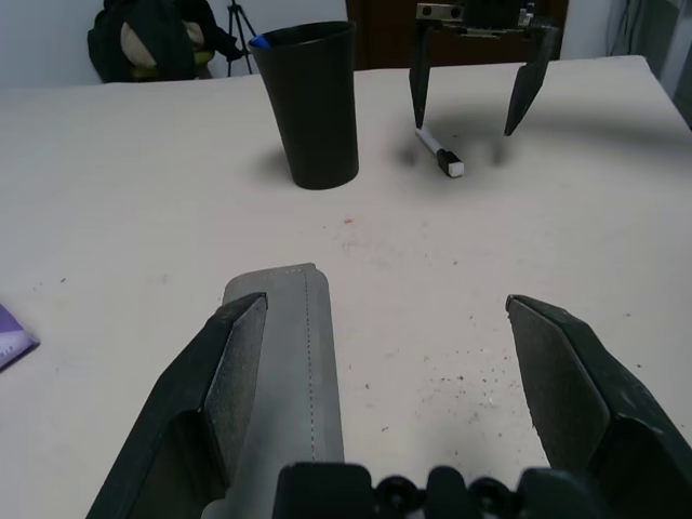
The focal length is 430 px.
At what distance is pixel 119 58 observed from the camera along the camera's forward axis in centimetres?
156.8

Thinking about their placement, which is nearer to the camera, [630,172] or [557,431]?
[557,431]

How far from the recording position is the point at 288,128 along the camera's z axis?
0.326 metres

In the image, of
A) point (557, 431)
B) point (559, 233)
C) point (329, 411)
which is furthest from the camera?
point (559, 233)

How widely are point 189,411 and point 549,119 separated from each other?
0.435 m

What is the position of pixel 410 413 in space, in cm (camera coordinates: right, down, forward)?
(2.8, 6.7, 18.4)

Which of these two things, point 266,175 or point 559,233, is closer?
point 559,233

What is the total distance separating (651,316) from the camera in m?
0.205

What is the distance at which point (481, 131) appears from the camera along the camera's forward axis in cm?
40.8

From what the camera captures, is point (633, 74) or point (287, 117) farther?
point (633, 74)

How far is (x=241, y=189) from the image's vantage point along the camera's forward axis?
14.95 inches

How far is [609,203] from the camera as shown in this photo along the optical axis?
0.932ft

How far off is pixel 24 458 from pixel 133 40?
168.5cm

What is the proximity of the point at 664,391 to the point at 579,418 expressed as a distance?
0.131m

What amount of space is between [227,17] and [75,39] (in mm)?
825

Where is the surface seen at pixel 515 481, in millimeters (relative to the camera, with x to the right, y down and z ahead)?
(63, 82, 155)

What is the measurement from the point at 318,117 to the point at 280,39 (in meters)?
0.082

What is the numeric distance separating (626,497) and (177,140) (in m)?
0.542

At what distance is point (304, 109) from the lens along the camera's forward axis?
310 mm

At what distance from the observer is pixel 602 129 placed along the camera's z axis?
373mm

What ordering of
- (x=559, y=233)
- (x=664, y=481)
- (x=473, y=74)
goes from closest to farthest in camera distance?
1. (x=664, y=481)
2. (x=559, y=233)
3. (x=473, y=74)

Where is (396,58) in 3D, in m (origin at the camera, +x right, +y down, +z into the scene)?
(0.244, -0.974, 2.021)

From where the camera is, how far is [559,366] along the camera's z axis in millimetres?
89
